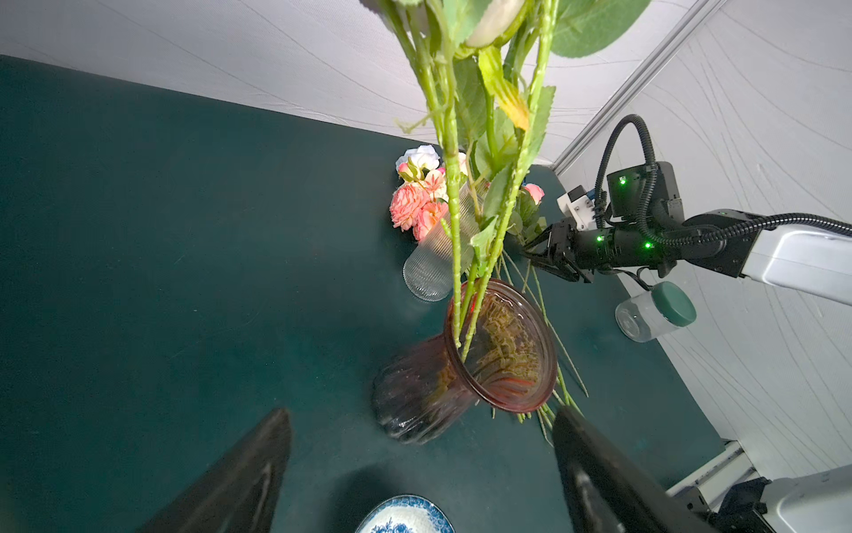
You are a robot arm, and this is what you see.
> How far would my fingertips travel in a straight line to get to the blue-and-white bowl at (406, 513)? No need to be exact. Use a full sentence.
The distance separating the blue-and-white bowl at (406, 513) from the fingertips is 272 mm.
> For the next grasp on the coral bloom at (409, 196), shift left or shift right? Use a full sentence.
Measured against the claw, the coral bloom at (409, 196) lies left.
> Estimate the distance between the fingertips and the vase at (427, 387). No need to be exact. Use a full sentence.
Measured at the fingertips, my distance to the vase at (427, 387) is 186 mm.
> If we only count the gripper's forward direction, how far is the coral bloom at (409, 196) from the fingertips? No need to be exact. Use a full sentence.
The fingertips would come level with the coral bloom at (409, 196) after a forward move of 404 mm.
